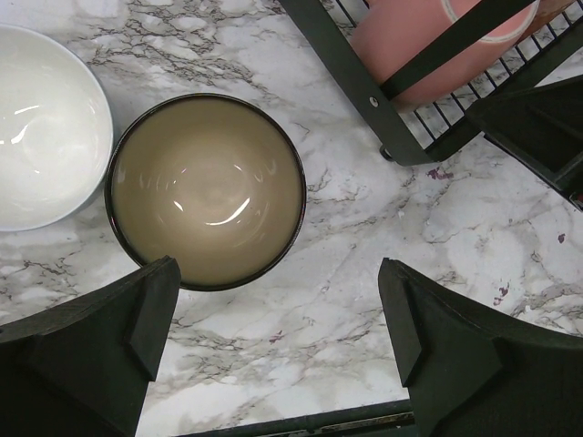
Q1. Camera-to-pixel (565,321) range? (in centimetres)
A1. The depth is 35.6 centimeters.

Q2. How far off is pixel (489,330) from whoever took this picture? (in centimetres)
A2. Depth: 7.5 centimeters.

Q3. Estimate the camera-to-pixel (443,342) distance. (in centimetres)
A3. That's 9.1 centimeters.

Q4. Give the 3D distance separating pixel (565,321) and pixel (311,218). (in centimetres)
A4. I'd say 28.3 centimeters.

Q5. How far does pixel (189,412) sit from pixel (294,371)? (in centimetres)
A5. That's roughly 9.5 centimeters.

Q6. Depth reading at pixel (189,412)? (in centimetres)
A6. About 30.1 centimeters from the camera.

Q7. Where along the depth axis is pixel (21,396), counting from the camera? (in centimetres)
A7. Maybe 6.5 centimeters.

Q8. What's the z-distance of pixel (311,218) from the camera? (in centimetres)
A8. Close to 30.4 centimeters.

